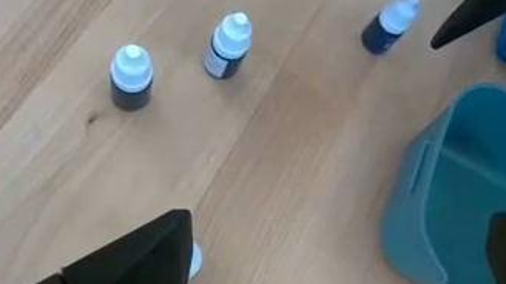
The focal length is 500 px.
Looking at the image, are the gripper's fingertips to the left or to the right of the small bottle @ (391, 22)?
left

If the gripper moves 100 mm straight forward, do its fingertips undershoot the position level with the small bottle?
yes

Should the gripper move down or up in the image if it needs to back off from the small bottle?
down

